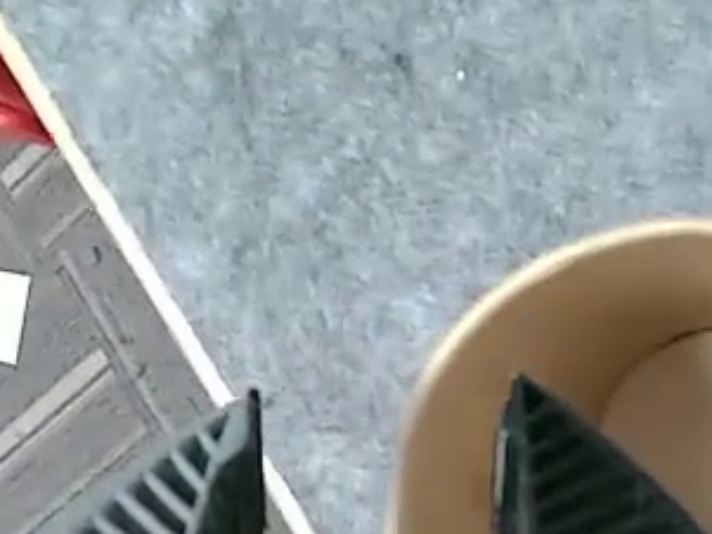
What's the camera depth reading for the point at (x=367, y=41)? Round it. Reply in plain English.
Maybe 0.20 m.
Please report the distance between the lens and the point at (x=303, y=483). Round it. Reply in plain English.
Roughly 0.20 m from the viewpoint.
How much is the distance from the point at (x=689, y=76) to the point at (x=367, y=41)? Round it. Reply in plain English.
About 0.06 m, straight-line.
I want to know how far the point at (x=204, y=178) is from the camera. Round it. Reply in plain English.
Looks like 0.21 m.
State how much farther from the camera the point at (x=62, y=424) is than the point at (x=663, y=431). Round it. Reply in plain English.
The point at (x=62, y=424) is farther by 0.90 m.
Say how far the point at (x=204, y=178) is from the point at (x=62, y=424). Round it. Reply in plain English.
I get 0.94 m.
